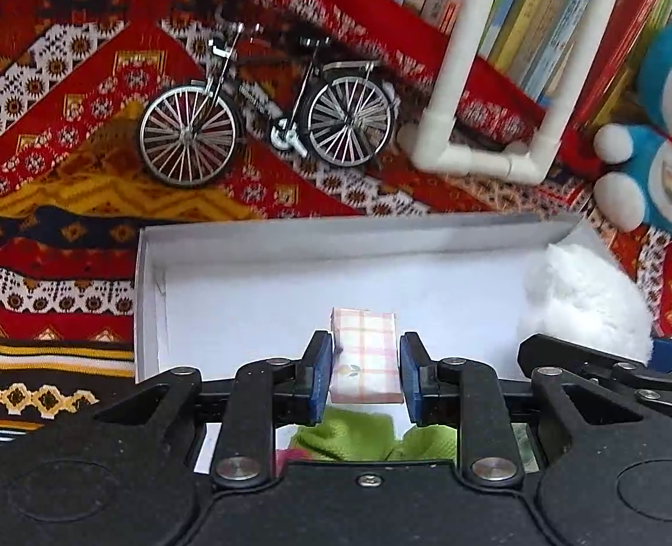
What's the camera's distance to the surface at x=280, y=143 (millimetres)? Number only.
284
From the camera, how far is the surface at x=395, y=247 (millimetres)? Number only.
254
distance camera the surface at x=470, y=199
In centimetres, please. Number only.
32.6
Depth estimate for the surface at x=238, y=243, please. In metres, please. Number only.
0.214
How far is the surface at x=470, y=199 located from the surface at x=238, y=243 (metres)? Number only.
0.195
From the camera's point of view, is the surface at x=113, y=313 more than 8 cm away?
Yes
